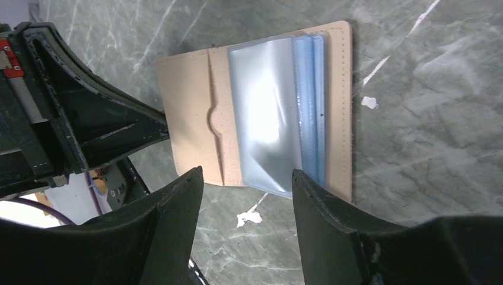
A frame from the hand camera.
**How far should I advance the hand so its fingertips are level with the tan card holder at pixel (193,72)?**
82 mm more.

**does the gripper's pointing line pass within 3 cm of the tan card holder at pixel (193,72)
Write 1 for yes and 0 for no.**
0

